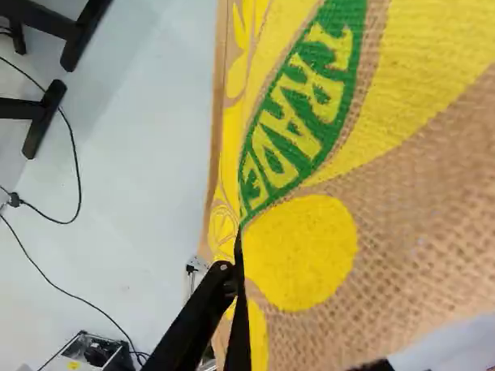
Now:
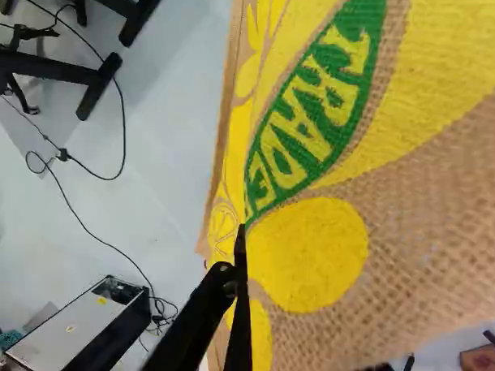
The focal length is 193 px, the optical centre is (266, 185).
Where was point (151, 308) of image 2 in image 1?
[134, 365]
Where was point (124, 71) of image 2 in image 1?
[70, 98]
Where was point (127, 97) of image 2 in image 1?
[76, 127]
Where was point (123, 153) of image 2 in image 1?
[79, 190]
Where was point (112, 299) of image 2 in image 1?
[86, 361]
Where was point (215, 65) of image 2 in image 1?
[171, 81]
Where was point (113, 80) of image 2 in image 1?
[58, 111]
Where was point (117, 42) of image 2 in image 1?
[59, 68]
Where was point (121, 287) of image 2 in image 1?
[95, 345]
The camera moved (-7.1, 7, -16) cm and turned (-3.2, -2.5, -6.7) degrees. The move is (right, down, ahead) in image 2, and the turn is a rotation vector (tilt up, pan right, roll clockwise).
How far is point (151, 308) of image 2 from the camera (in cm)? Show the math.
In image 1: (134, 365)
Lens distortion: too large to triangulate
Estimated depth ≈ 176.0 cm
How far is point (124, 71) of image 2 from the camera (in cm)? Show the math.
In image 1: (70, 98)
Lens distortion: too large to triangulate
Estimated depth ≈ 121.7 cm
